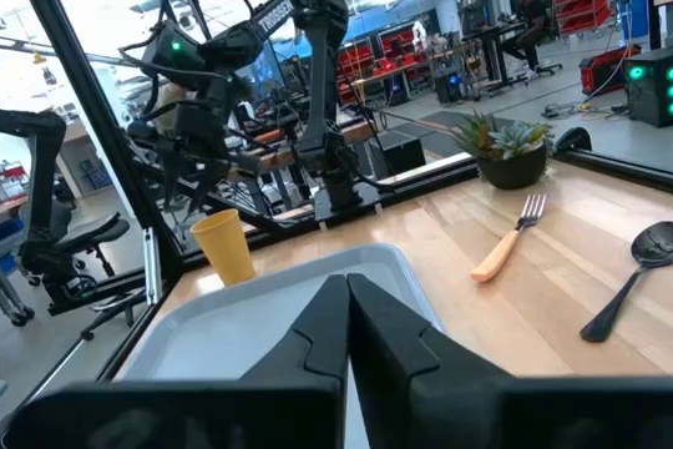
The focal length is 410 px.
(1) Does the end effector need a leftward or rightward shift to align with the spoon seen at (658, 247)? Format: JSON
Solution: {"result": "right"}
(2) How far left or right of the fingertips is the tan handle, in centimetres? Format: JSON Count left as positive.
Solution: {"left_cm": -17.7}
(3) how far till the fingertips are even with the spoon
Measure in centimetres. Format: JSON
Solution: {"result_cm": 25.2}
